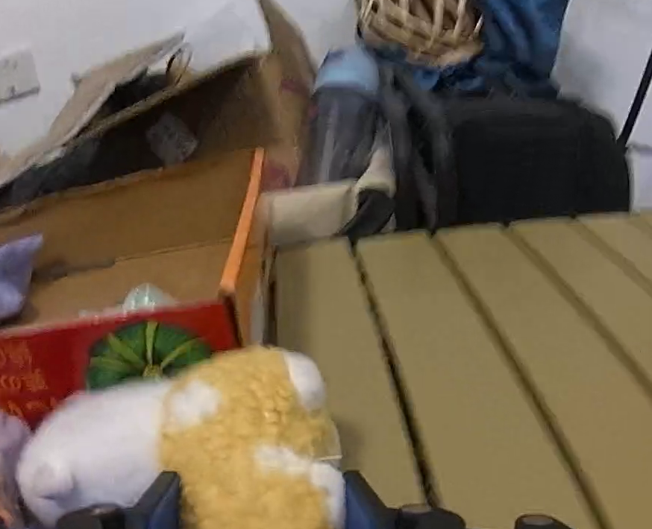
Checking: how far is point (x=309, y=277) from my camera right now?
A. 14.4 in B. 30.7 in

A

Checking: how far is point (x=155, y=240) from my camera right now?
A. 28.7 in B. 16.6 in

B

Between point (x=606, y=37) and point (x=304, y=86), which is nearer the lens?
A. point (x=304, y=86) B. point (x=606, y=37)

A

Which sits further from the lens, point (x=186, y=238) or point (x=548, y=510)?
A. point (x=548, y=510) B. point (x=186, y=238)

B

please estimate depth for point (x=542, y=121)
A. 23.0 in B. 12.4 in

A

